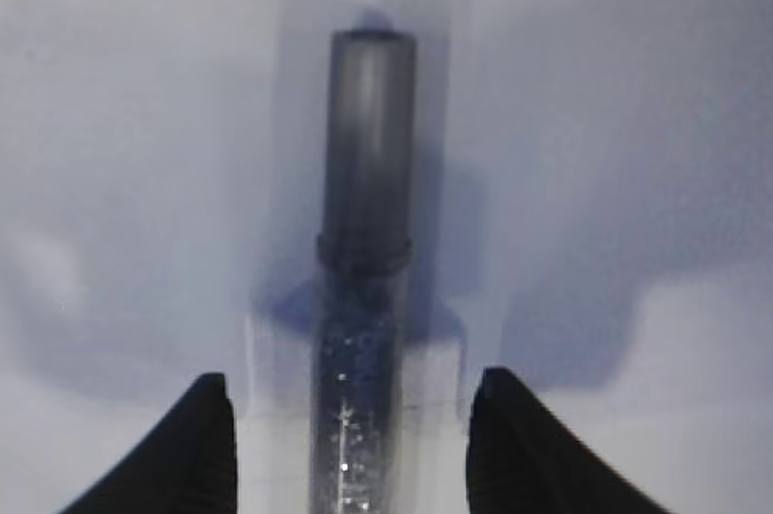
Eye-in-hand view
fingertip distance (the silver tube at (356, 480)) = 1.4 cm
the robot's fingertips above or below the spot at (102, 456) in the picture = above
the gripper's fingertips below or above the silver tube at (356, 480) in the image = above
